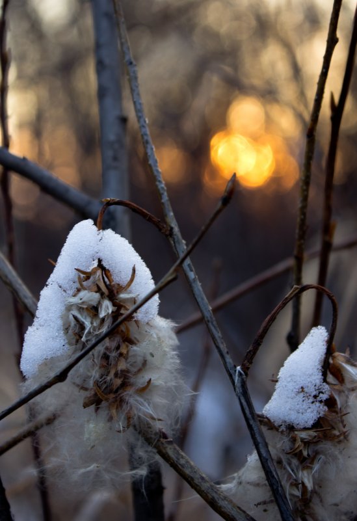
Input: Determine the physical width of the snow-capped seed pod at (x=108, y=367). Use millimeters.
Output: around 44 mm
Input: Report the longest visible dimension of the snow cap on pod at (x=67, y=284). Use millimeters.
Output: around 46 mm
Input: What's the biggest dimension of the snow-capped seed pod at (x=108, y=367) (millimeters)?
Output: around 74 mm
